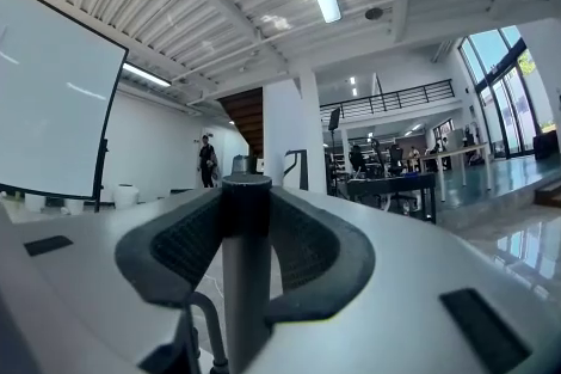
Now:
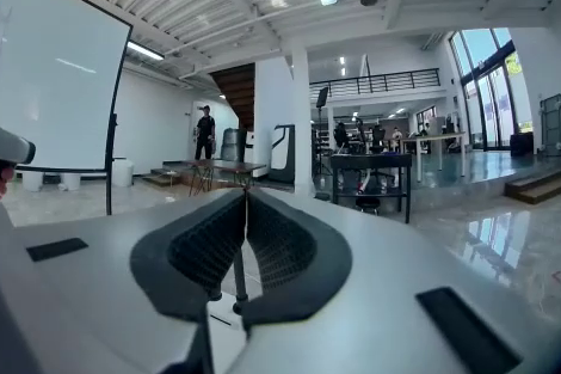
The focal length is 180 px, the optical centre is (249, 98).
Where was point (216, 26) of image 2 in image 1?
[221, 51]
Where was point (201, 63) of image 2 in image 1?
[208, 89]
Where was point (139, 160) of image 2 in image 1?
[145, 188]
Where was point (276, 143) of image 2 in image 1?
[288, 170]
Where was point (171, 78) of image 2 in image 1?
[179, 105]
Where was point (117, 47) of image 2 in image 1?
[112, 68]
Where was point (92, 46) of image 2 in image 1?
[86, 68]
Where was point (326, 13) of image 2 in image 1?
[331, 32]
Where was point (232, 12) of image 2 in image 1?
[236, 36]
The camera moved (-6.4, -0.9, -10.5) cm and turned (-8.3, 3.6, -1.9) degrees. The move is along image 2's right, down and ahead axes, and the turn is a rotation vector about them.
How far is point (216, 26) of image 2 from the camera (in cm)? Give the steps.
Match in image 1: (221, 51)
Lens distortion: small
Without the rotation = (221, 51) rotated by (8.3, -3.6, 1.9) degrees = (210, 20)
Disparity in x = 210 − 216 = -6 px, too small to triangulate
Depth ≈ 297.1 cm
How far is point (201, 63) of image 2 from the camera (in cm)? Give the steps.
Match in image 1: (208, 89)
Lens distortion: small
Without the rotation = (208, 89) rotated by (8.3, -3.6, 1.9) degrees = (196, 60)
Disparity in x = 196 − 201 = -5 px, too small to triangulate
Depth ≈ 410.3 cm
